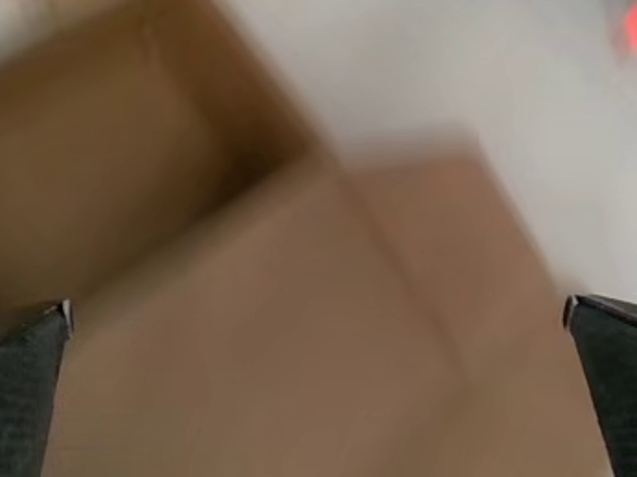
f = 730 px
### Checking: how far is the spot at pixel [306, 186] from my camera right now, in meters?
0.232 meters

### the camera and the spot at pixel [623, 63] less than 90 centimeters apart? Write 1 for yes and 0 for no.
1

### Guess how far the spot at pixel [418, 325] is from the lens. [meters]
0.226 meters

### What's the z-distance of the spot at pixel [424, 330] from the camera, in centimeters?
22.6 centimeters

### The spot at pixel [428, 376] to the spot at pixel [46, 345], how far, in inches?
5.9 inches

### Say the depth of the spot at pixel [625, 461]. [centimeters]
8.7 centimeters

